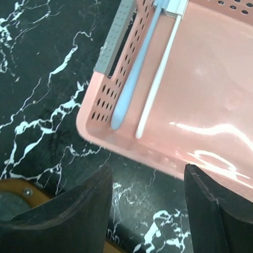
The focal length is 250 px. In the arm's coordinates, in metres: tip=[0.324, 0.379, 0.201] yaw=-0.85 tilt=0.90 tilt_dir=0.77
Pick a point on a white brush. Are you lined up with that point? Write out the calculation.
White brush: pixel (158, 68)
Where the gripper would land if lowered straight down: (148, 157)
Gap right in the image ~ 0.009 m
Gap up in the image ~ 0.105 m
Image right, in the arm's axes = (cos(yaw), sin(yaw)) = (cos(-0.85), sin(-0.85)) = (0.660, -0.751)
Image up, in the arm's axes = (-sin(yaw), cos(yaw)) = (0.751, 0.660)
Move = gap right * image right + gap up * image up = 0.009 * (0.660, -0.751) + 0.105 * (0.751, 0.660) = (0.085, 0.063) m
Goal = tip + move = (0.324, 0.379) + (0.085, 0.063) = (0.409, 0.442) m
Length of the move = sqrt(0.085**2 + 0.063**2) = 0.106 m
Lined up (within 0.02 m)? 0.106 >= 0.02, so no
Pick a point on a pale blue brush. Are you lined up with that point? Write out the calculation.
Pale blue brush: pixel (135, 74)
Where the gripper would land if lowered straight down: (148, 157)
Gap right in the image ~ -0.018 m
Gap up in the image ~ 0.097 m
Image right, in the arm's axes = (cos(yaw), sin(yaw)) = (cos(-0.85), sin(-0.85)) = (0.660, -0.751)
Image up, in the arm's axes = (-sin(yaw), cos(yaw)) = (0.751, 0.660)
Move = gap right * image right + gap up * image up = -0.018 * (0.660, -0.751) + 0.097 * (0.751, 0.660) = (0.061, 0.078) m
Goal = tip + move = (0.324, 0.379) + (0.061, 0.078) = (0.385, 0.457) m
Length of the move = sqrt(0.061**2 + 0.078**2) = 0.099 m
Lined up (within 0.02 m)? 0.099 >= 0.02, so no
